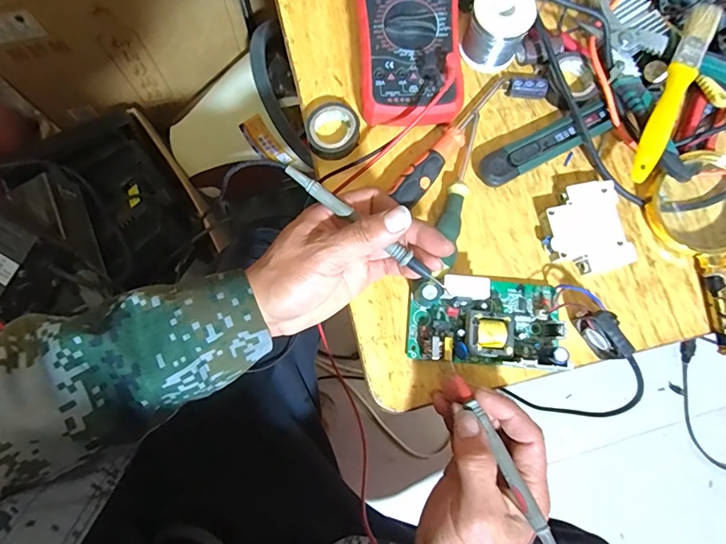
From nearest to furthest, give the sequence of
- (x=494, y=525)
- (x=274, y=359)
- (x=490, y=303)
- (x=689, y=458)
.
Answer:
(x=494, y=525) < (x=490, y=303) < (x=274, y=359) < (x=689, y=458)

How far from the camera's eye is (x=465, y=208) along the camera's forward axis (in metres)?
0.393

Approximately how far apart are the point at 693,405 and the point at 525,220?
0.804 metres

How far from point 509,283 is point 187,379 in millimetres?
262

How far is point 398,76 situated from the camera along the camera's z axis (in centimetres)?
37.9

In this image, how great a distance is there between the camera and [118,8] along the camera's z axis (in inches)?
25.30

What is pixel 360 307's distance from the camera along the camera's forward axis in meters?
0.379

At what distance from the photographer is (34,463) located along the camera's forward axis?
286 millimetres

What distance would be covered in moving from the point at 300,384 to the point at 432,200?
251 millimetres

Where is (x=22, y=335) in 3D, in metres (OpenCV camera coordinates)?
(-0.227, 0.042, 0.299)

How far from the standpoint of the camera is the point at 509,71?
0.426 metres

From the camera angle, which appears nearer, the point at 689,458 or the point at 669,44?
the point at 669,44

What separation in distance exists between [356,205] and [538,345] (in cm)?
18.7

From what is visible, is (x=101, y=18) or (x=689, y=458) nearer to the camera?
(x=101, y=18)

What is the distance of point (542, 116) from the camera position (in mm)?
417

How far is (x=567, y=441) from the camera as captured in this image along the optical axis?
91.2 centimetres

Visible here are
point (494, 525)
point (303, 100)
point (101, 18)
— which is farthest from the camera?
point (101, 18)

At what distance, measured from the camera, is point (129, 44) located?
706mm

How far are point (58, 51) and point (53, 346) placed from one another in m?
0.591

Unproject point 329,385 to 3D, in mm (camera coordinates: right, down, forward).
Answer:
(-65, 222, 877)

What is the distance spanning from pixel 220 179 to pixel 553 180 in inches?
24.95

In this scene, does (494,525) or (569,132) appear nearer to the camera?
(494,525)

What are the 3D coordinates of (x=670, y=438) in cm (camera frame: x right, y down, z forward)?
(60.7, 32.9, 88.6)
